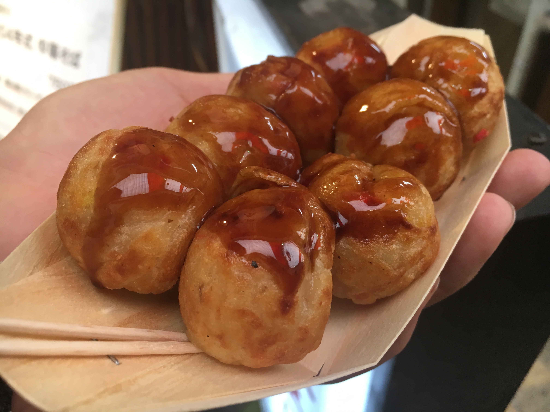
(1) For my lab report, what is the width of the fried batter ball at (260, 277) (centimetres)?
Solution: 3.8 cm
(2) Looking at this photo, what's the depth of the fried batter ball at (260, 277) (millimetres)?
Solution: 150 mm
